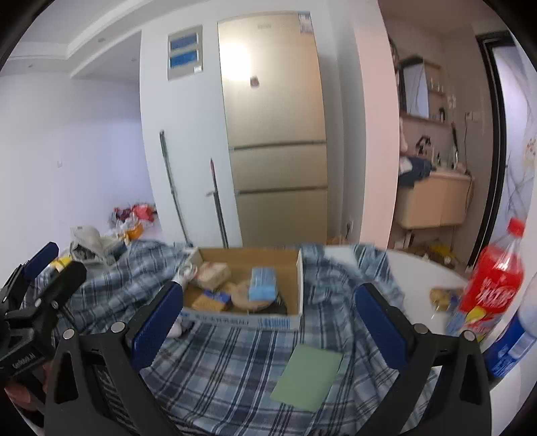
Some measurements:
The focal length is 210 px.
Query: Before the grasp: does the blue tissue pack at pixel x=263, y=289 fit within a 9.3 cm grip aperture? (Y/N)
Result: Y
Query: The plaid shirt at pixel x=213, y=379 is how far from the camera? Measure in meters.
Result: The depth is 0.218 m.
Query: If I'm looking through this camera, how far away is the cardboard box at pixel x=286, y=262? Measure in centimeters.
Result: Close to 45.0 cm.
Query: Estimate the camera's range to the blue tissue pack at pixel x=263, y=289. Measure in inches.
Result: 11.9 in from the camera.
